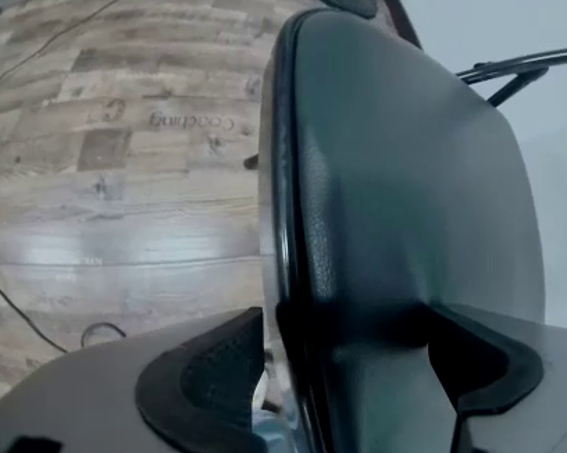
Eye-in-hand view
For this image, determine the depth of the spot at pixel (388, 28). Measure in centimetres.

71.9

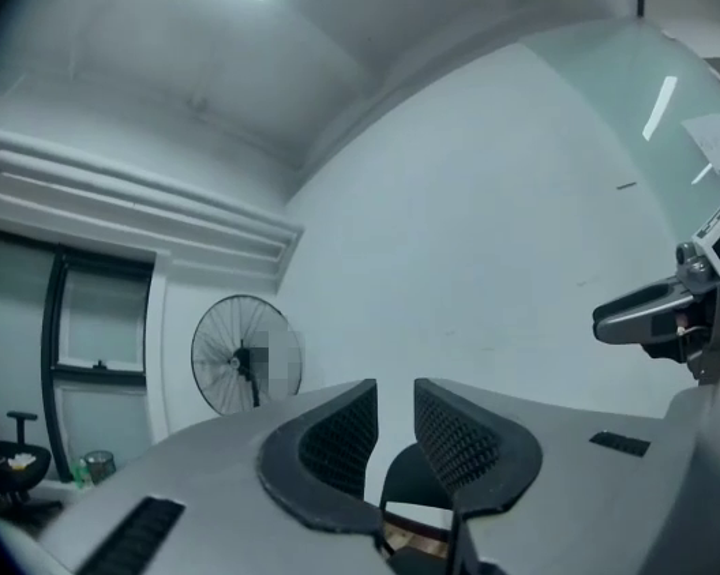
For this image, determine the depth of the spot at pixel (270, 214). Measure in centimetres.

146.0

